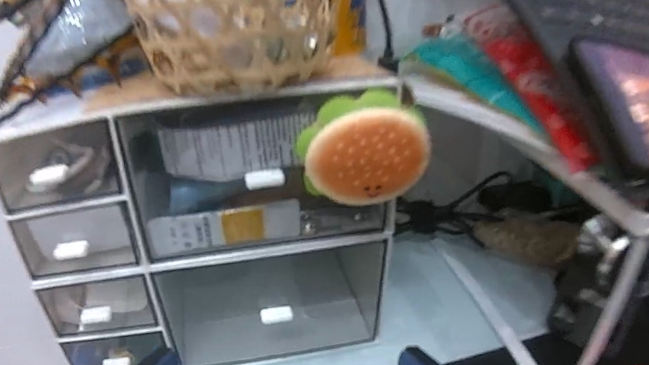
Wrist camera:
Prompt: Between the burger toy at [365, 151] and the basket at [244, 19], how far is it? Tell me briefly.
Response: My estimate is 8.0 cm.

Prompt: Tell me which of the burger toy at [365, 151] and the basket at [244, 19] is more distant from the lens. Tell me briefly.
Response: My answer is the burger toy.

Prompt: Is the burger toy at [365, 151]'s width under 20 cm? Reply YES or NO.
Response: YES

